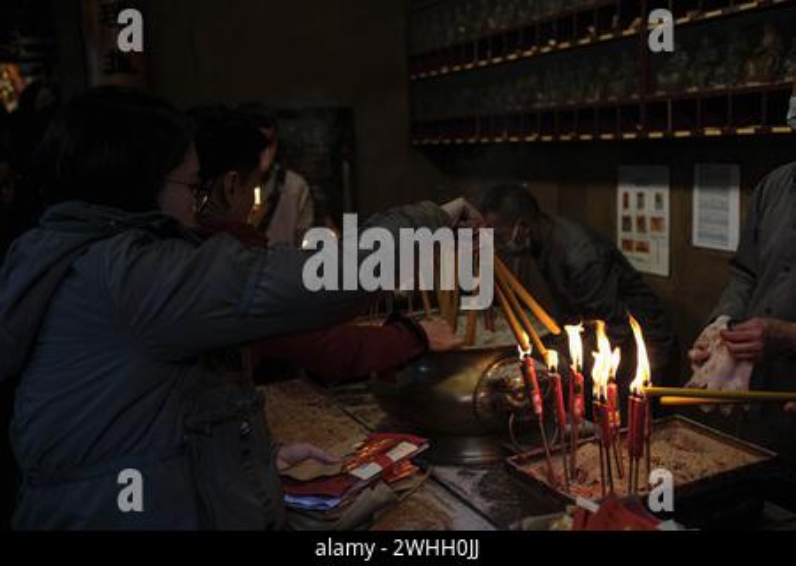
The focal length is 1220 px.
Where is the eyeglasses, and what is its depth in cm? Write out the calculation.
Position in the image: (197, 190)
Edge pixels: (167, 177), (207, 198)
Span in pixels = sqrt((207 - 167)**2 + (198 - 177)**2) = 45 px
Physical span ~ 9.4 cm
Depth = focal length * physical span / span in pixels = 1220 * 9.4 / 45 = 254.8 cm
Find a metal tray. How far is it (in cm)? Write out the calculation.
Position in the image: (683, 487)
Edge pixels: (510, 469), (775, 458)
Span in pixels = sqrt((775 - 510)**2 + (469 - 458)**2) = 265 px
Physical span ~ 50.7 cm
Depth = focal length * physical span / span in pixels = 1220 * 50.7 / 265 = 233.4 cm
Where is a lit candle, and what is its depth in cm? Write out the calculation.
Position in the image: (639, 411)
Edge pixels: (635, 492), (639, 324)
Span in pixels = sqrt((639 - 635)**2 + (492 - 324)**2) = 168 px
Physical span ~ 31.8 cm
Depth = focal length * physical span / span in pixels = 1220 * 31.8 / 168 = 230.9 cm
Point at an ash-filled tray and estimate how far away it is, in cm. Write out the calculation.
Position in the image: (669, 451)
Edge pixels: (513, 473), (775, 455)
Span in pixels = sqrt((775 - 513)**2 + (473 - 455)**2) = 263 px
Physical span ~ 53.0 cm
Depth = focal length * physical span / span in pixels = 1220 * 53.0 / 263 = 245.9 cm
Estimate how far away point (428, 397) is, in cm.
257.9
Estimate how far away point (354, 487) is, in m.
2.408
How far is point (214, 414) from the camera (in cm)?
213.3
